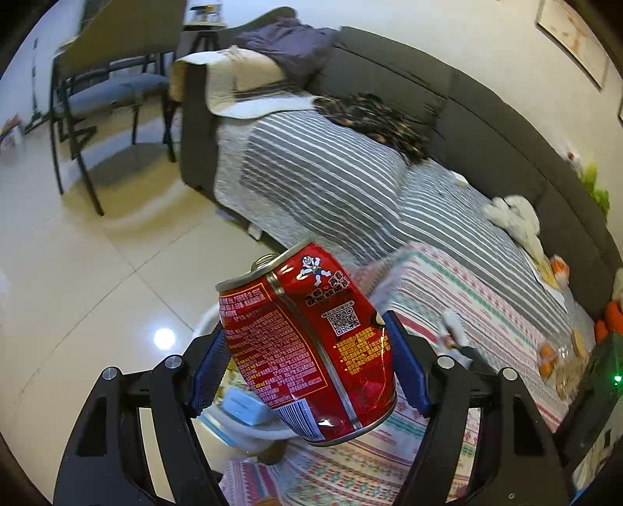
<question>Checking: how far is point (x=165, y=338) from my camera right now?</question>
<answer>19.2 inches.</answer>
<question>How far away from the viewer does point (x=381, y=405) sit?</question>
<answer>3.3 inches.</answer>
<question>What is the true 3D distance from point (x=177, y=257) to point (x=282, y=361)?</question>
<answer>26.8 inches.</answer>
